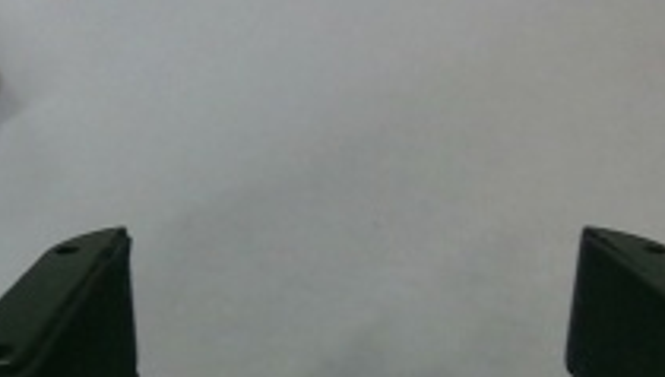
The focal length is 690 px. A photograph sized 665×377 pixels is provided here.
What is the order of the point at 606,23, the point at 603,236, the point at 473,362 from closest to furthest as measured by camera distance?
the point at 603,236, the point at 473,362, the point at 606,23

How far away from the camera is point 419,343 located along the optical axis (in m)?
0.14

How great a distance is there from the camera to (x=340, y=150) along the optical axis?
6.50 inches

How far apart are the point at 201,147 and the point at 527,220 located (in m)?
0.08

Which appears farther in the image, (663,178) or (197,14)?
(197,14)

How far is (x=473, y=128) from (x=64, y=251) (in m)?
0.11

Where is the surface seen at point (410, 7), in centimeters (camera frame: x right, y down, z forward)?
(2.1, -4.9, 19.0)

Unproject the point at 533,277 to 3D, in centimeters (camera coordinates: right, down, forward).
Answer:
(4.2, 1.9, 14.5)

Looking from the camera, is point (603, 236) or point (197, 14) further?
point (197, 14)

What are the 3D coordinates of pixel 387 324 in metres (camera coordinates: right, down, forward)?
(0.011, 0.028, 0.141)

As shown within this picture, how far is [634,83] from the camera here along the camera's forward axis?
172mm

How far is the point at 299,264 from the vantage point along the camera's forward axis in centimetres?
14.9

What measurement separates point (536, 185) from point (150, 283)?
8.9cm

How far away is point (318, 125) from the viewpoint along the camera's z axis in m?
0.17

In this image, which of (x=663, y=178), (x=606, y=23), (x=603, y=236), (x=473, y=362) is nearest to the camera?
(x=603, y=236)

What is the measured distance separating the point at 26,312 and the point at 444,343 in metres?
0.09

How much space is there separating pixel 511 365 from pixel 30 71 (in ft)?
0.48

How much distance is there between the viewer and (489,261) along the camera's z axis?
5.80 inches

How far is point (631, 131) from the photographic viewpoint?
16.4 centimetres

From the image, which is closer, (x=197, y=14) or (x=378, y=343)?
(x=378, y=343)

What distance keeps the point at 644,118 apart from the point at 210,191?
103mm

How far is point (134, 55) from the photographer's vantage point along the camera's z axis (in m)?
0.19

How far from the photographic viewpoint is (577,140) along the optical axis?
0.16 metres
